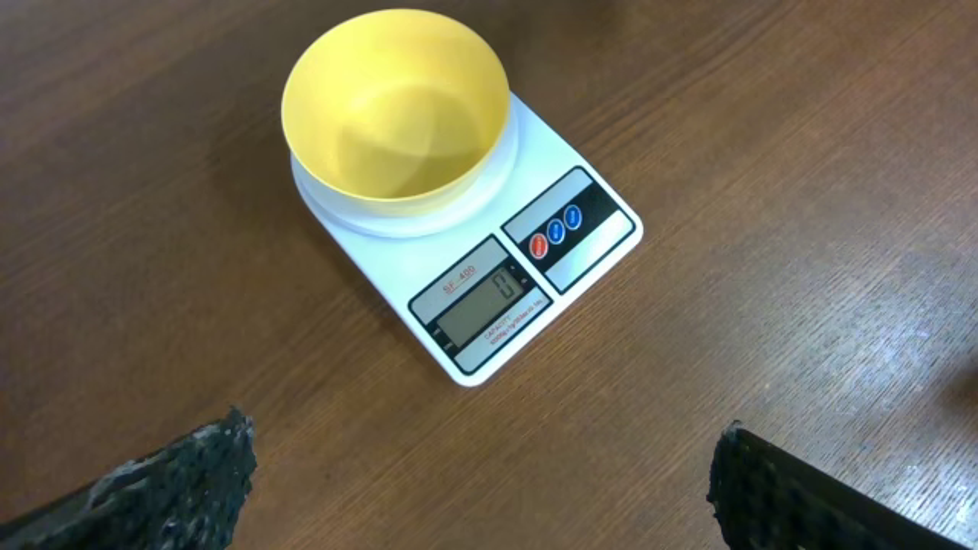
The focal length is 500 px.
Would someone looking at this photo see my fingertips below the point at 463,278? yes
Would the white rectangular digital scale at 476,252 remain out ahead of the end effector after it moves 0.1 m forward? yes
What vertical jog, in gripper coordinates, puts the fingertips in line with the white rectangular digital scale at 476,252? down by 0.046 m
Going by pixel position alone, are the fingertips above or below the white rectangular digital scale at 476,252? below
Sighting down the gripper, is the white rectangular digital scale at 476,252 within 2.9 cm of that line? no
